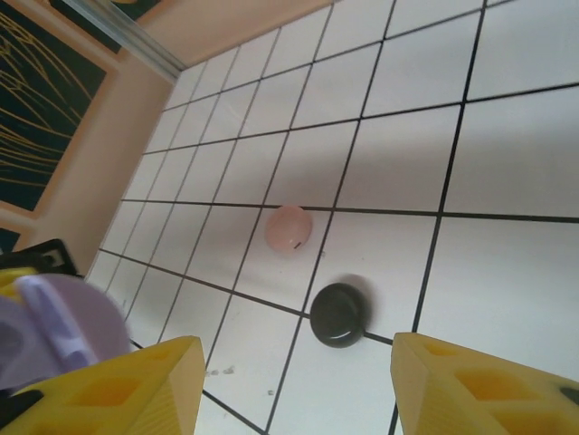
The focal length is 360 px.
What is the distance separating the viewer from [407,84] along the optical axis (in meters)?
0.34

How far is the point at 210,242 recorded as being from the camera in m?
0.44

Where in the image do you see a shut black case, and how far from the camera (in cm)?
(338, 314), 26.8 cm

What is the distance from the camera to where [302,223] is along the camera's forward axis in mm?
336

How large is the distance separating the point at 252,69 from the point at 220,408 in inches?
18.25

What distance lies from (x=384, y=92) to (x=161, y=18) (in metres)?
0.53

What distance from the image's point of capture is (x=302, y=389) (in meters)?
0.28

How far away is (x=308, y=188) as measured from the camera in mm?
370

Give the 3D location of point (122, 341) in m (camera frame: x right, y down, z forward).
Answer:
(-0.050, 0.036, 0.106)

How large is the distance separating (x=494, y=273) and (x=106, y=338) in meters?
0.23

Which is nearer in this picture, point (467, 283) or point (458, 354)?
point (458, 354)

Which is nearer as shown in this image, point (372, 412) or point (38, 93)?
point (372, 412)

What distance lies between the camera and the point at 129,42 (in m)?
0.73

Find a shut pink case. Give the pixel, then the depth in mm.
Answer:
(289, 227), 337 mm

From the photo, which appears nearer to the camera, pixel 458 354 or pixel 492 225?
pixel 458 354

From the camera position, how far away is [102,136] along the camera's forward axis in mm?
713

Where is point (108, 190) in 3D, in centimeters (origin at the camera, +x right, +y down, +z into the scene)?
(-36.8, -6.2, 72.1)

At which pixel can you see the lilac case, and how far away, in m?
(61, 328), 0.098 m

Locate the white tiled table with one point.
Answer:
(507, 190)

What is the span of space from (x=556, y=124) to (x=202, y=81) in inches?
22.74

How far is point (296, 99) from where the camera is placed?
0.45 m
